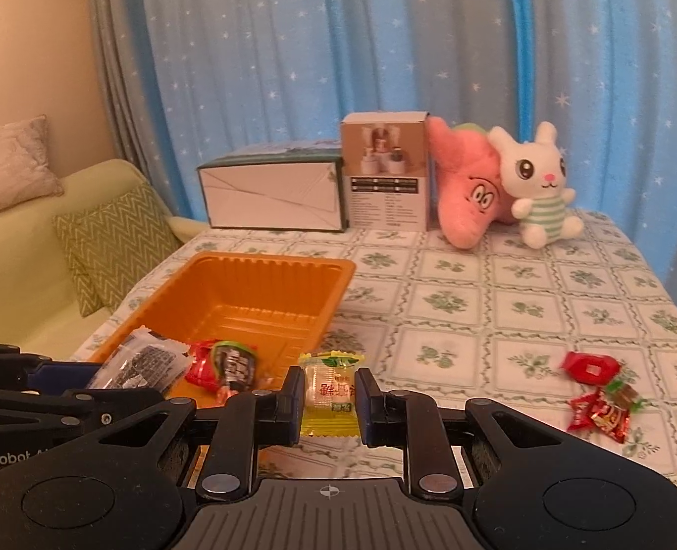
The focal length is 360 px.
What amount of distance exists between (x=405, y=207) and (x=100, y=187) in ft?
3.824

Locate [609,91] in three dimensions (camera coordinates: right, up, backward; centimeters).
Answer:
(51.8, 35.3, -49.8)

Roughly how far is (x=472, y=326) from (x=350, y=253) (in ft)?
0.750

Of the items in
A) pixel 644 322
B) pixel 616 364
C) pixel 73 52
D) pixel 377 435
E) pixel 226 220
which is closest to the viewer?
pixel 377 435

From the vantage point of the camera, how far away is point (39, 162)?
0.979 m

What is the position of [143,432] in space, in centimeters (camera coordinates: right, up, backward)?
(-4.5, -3.7, -7.2)

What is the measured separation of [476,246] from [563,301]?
6.74 inches

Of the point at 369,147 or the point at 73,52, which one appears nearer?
the point at 369,147

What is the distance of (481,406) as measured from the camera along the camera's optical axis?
0.085 meters

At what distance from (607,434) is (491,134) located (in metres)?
0.442

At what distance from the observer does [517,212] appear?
49.6 centimetres

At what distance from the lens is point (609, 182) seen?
0.612 meters

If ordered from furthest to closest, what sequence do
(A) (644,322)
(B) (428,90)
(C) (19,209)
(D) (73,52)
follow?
1. (D) (73,52)
2. (C) (19,209)
3. (B) (428,90)
4. (A) (644,322)

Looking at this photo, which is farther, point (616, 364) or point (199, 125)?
point (199, 125)

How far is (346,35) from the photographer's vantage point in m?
0.786

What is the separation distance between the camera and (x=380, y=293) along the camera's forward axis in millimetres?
452

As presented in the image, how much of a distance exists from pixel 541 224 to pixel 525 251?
49mm

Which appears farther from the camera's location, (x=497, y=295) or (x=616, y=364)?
(x=497, y=295)

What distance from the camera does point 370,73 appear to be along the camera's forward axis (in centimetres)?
80.3

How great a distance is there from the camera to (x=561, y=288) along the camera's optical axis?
417 mm

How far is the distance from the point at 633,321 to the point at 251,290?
18.76 inches

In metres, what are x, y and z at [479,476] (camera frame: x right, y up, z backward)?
(0.032, -0.045, -0.070)

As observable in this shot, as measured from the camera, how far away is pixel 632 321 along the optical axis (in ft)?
1.119
